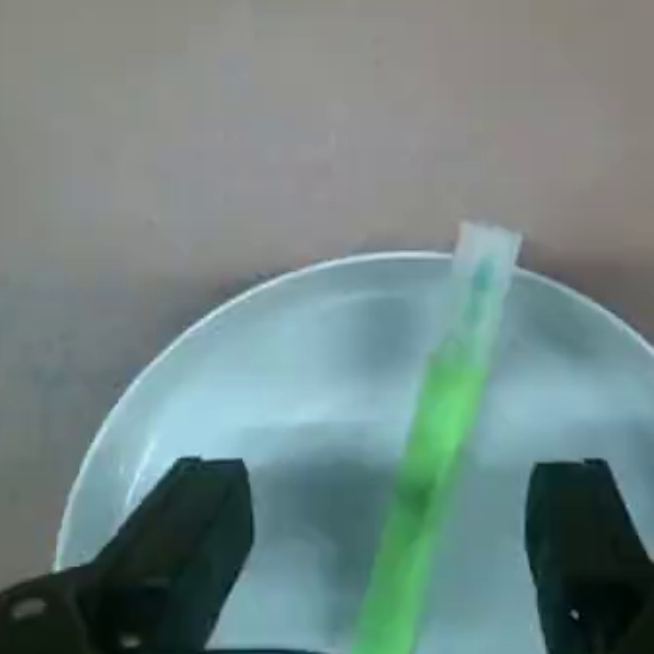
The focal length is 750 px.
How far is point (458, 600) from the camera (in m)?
0.214
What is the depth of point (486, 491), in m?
0.214
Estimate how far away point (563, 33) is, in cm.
22.2
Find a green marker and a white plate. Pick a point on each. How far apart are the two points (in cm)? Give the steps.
Green marker: pixel (486, 251), depth ≈ 20.2 cm
White plate: pixel (295, 381), depth ≈ 21.0 cm
Offset in the image plane ≈ 6.4 cm
Depth offset = 21.0 − 20.2 = 0.8 cm
Distance = √(offset in the image plane² + depth offset²) = √(6.4² + 0.8²) = 6.4 cm
